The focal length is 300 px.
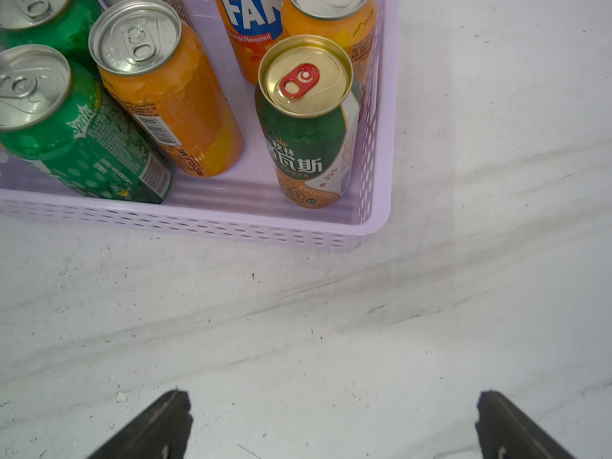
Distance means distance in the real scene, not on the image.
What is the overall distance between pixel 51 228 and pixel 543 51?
1.693 ft

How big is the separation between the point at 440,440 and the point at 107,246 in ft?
1.018

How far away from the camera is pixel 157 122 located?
0.697 feet

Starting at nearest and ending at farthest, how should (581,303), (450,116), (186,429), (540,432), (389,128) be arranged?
(540,432), (186,429), (389,128), (581,303), (450,116)

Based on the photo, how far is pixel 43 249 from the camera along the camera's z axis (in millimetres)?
283

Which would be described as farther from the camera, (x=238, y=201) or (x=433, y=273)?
(x=238, y=201)

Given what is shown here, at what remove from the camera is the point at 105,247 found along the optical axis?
0.918ft

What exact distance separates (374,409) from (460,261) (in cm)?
13.4

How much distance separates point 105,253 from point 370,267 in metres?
0.230

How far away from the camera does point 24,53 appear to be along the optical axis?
193 mm

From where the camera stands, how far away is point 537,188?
26.2 centimetres

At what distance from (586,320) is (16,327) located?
46.8 cm

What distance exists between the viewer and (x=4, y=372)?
0.837ft

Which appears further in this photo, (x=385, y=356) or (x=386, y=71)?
(x=385, y=356)

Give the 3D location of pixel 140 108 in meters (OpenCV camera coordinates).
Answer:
(-0.103, -0.070, 0.201)

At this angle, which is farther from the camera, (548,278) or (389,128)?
(548,278)

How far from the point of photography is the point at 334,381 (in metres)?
0.231

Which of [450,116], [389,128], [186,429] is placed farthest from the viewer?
[450,116]

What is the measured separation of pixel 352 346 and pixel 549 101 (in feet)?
0.994

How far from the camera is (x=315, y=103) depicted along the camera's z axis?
0.170 meters

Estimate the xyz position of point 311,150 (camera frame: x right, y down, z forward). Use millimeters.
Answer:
(4, -46, 189)

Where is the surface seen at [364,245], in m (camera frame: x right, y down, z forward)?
(0.053, 0.014, 0.260)

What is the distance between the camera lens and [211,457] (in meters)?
0.224
